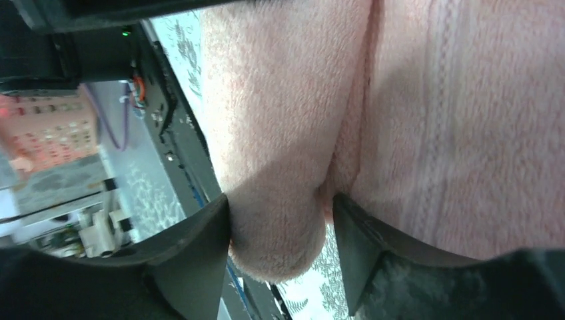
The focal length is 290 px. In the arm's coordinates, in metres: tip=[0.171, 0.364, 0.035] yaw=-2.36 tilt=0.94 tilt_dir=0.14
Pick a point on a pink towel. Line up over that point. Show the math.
Pink towel: pixel (385, 100)
Going straight down, the gripper lands at: (324, 179)
Offset right in the picture ≈ 0.034 m
Offset up in the picture ≈ 0.050 m
Picture right, in the arm's axes = (cos(yaw), sin(yaw)) = (cos(-2.36), sin(-2.36)) = (-0.710, -0.704)
Picture up, in the arm's axes = (-sin(yaw), cos(yaw)) = (0.704, -0.710)
Move = offset right × picture right + offset up × picture up = 0.034 × (-0.710, -0.704) + 0.050 × (0.704, -0.710) = (0.011, -0.059) m
New position = tip + move = (0.171, 0.364) + (0.011, -0.059) = (0.182, 0.305) m
Length of the move = √(0.011² + (-0.059)²) = 0.060 m
Lined up before the move (within 0.02 m)? 0.060 ≥ 0.02, so no
